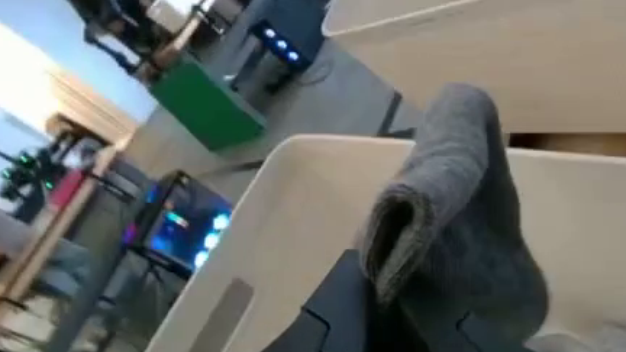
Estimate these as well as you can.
Input: If you measured straight from the grey garment @ 476,241 to the spot at 115,296 with a ruler, what would you get?
A: 10 feet B: 16 feet
Output: A
Input: Camera-to-spot at 367,190 range? Answer in feet. Roughly is fine.
Output: 1 foot.
Input: Is it the case that the grey garment @ 476,241 lies farther from the camera than the spot at 106,315?
A: Yes B: No
Output: B
Input: Tell me the distance from the viewpoint to the spot at 115,296.
A: 16 feet B: 9 feet C: 5 feet
Output: B
Input: The spot at 197,216 — depth?
A: 14 feet B: 6 feet C: 9 feet
Output: C
Input: From where this photo was taken, how far away is the spot at 245,151?
A: 17 feet B: 25 feet C: 11 feet
Output: C
